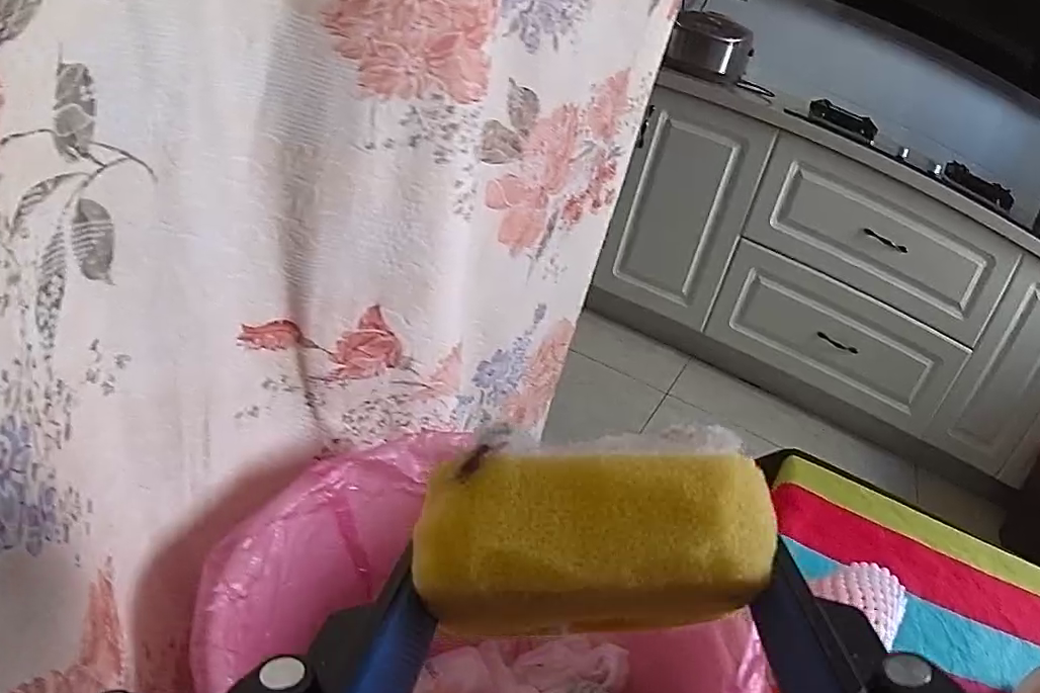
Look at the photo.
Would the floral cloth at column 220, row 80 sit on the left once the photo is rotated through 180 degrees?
no
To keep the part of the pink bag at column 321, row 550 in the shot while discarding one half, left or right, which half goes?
right
